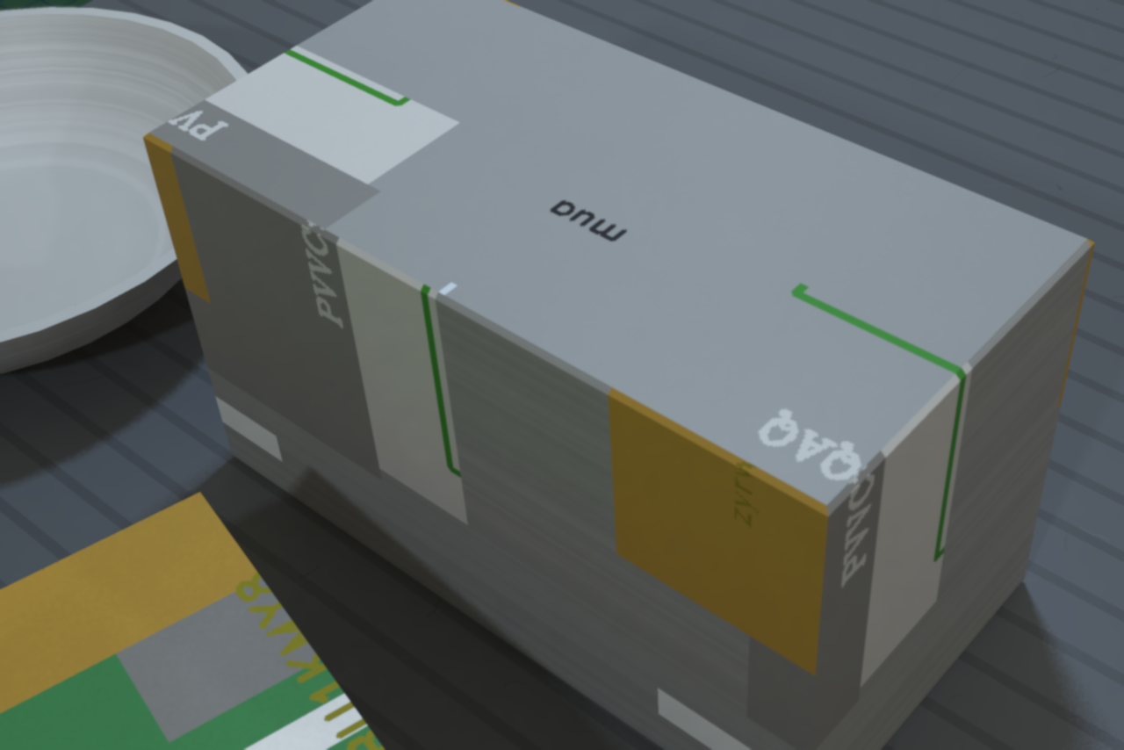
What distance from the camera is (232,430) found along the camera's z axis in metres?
0.305

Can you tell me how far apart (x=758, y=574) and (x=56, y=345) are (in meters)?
0.157

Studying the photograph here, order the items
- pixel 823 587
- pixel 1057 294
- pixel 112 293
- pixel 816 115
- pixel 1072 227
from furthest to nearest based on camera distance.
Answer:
1. pixel 816 115
2. pixel 1072 227
3. pixel 112 293
4. pixel 1057 294
5. pixel 823 587

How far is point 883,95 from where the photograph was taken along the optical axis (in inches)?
15.27

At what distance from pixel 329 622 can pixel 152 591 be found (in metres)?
0.045

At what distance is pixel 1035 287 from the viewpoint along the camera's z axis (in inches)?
8.72

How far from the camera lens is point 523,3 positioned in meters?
0.428

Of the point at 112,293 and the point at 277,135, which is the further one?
the point at 112,293

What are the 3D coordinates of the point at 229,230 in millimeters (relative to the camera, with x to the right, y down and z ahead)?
(-53, -23, 259)

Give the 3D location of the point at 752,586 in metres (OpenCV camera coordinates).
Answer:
(0.025, 0.028, 0.214)

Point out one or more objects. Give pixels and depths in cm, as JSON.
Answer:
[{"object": "box", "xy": [628, 363], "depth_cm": 21.5}]

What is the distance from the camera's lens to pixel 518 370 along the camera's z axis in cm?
22.4

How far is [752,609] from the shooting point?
0.217m

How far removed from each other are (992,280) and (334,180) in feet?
0.323

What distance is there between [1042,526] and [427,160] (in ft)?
0.415

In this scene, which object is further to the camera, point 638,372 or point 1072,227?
point 1072,227

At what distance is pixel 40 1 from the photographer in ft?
6.931

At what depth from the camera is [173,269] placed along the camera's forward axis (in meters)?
0.312
